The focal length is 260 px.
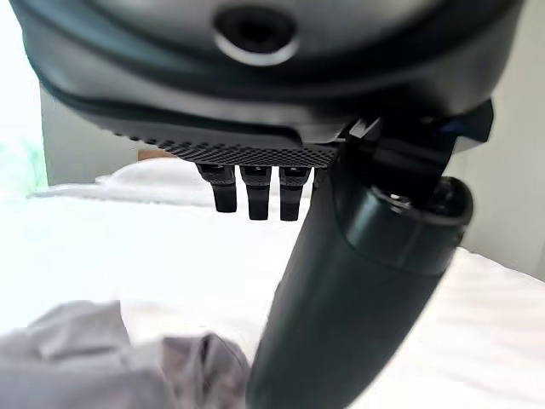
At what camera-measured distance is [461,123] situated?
64mm

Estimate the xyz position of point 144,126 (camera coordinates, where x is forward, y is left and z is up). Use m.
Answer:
(0.063, 0.034, 0.021)

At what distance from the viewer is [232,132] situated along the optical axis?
0.065m

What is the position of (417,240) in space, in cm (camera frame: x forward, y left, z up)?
(6.6, -3.4, -0.7)

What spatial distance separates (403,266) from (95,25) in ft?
0.278

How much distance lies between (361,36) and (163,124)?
47mm

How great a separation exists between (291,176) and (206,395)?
5.75 inches

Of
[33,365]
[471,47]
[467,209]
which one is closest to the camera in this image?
[471,47]

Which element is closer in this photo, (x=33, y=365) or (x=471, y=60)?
(x=471, y=60)

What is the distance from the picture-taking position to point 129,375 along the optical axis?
0.159 m

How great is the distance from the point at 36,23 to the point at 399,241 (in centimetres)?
8.9

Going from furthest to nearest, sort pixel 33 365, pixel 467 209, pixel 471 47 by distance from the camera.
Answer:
pixel 33 365, pixel 467 209, pixel 471 47

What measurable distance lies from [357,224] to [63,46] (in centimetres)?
7.3

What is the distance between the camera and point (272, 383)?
0.353 feet

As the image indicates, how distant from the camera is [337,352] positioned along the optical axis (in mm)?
93

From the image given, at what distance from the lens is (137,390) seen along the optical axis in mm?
154

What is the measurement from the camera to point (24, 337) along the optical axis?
7.73 inches

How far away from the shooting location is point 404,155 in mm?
68

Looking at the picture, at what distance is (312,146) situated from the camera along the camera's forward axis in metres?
0.083

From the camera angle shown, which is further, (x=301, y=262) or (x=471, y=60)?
(x=301, y=262)

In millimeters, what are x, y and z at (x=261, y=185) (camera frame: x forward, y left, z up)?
(159, 14, 18)

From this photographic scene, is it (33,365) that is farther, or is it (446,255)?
(33,365)
